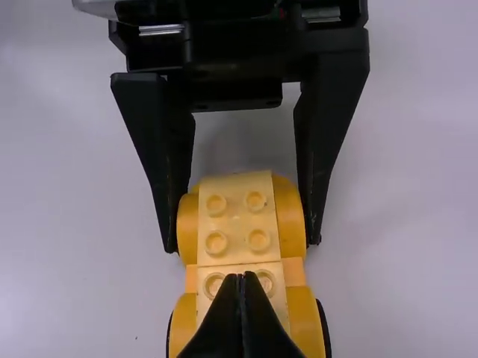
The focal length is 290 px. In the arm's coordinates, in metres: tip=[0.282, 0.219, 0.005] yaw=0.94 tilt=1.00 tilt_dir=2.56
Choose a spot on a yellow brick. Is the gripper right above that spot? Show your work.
Yellow brick: pixel (240, 239)
Spot straight below the gripper: (250, 310)
Gap right in the picture ≈ -0.002 m
Gap up in the picture ≈ 0.022 m
Picture right, in the arm's axes = (cos(yaw), sin(yaw)) = (cos(0.94), sin(0.94)) = (0.590, 0.808)
Picture up, in the arm's axes = (-sin(yaw), cos(yaw)) = (-0.808, 0.590)
Move = gap right · picture right + gap up · picture up = -0.002 · (0.590, 0.808) + 0.022 · (-0.808, 0.590) = (-0.019, 0.011) m
Goal = tip + move = (0.282, 0.219) + (-0.019, 0.011) = (0.263, 0.230) m
Distance to move = √((-0.019)² + 0.011²) = 0.022 m
Lined up (within 0.02 m)? 0.022 ≥ 0.02, so no
